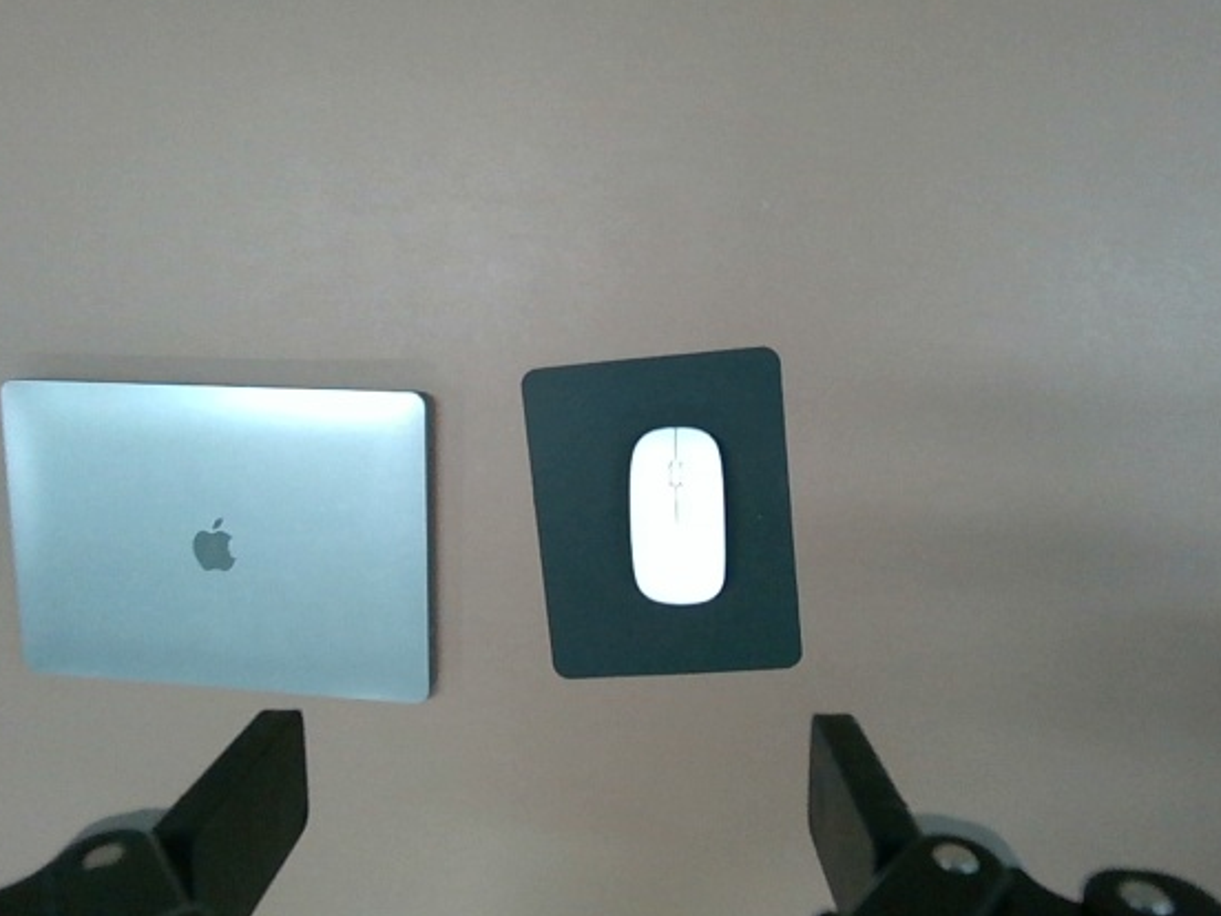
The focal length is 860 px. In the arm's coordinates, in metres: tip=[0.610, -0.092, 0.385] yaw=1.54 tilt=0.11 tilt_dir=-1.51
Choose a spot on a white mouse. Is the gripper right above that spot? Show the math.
White mouse: pixel (675, 470)
Where the gripper would land: (661, 476)
Offset right in the picture: about 0.008 m
Offset up in the picture: about 0.003 m
Picture right, in the arm's axes = (cos(yaw), sin(yaw)) = (cos(1.54), sin(1.54)) = (0.031, 1.000)
Picture up, in the arm's axes = (-sin(yaw), cos(yaw)) = (-1.000, 0.031)
Move = offset right * picture right + offset up * picture up = 0.008 * (0.031, 1.000) + 0.003 * (-1.000, 0.031) = (-0.003, 0.008) m
Target = tip + move = (0.610, -0.092) + (-0.003, 0.008) = (0.607, -0.084) m
Distance to move = sqrt((-0.003)^2 + 0.008^2) = 0.009 m
Lined up (within 0.02 m)? 0.009 < 0.02, so yes
